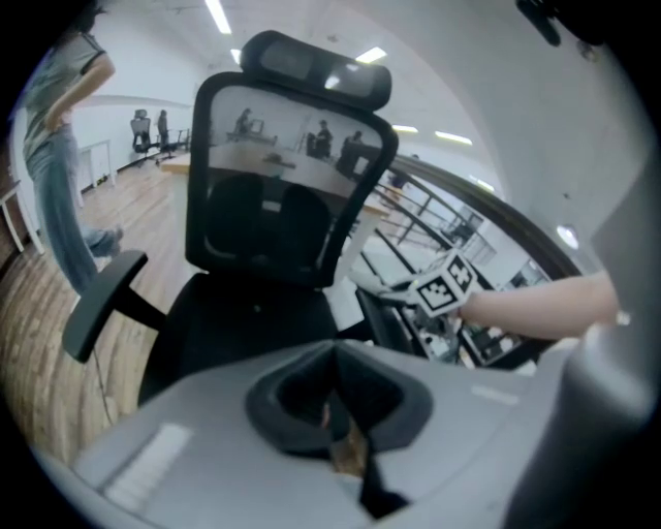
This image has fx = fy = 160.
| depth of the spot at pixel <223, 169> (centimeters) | 28.1 |
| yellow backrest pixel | No yellow backrest visible. |
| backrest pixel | <280, 186> |
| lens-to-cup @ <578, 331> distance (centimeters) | Cup not found. |
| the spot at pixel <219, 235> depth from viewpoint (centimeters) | 34.4 |
